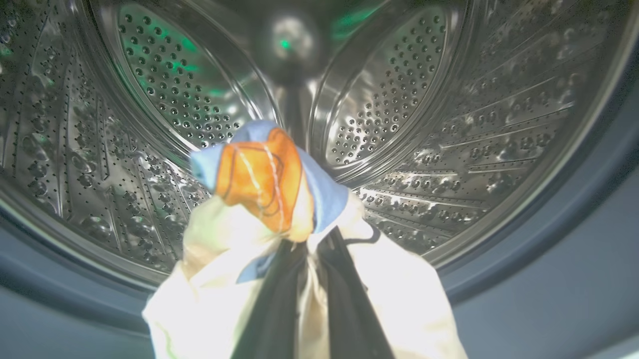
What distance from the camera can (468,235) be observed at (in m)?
0.186

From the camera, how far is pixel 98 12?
287mm

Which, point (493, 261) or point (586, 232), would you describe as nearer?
point (586, 232)

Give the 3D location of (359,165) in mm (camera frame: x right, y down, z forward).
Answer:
(75, -48, 457)

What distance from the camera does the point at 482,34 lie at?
1.047ft

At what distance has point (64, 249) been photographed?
0.141 m

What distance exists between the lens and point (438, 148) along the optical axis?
0.375m

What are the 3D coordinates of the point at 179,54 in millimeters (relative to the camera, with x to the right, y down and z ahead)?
(-194, -191, 333)

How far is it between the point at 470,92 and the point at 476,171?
0.123m

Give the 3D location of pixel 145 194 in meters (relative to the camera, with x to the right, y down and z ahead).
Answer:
(-0.224, 0.004, 0.311)

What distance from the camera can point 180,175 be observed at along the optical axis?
383 mm

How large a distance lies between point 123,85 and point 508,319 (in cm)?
49.4

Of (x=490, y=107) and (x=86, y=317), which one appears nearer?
(x=86, y=317)

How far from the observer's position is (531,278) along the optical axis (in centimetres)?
13.4

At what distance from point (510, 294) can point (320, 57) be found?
1.106 feet

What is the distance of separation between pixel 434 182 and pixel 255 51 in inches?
12.18

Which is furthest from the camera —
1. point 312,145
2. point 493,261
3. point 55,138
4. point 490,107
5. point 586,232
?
point 312,145

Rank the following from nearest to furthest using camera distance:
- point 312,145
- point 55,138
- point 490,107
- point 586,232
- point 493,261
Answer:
point 586,232 < point 493,261 < point 55,138 < point 490,107 < point 312,145

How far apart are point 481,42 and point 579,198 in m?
0.295

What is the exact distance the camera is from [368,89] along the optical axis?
385 millimetres

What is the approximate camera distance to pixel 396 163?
0.431 m

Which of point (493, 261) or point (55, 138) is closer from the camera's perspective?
point (493, 261)

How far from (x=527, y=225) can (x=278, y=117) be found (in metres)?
0.330
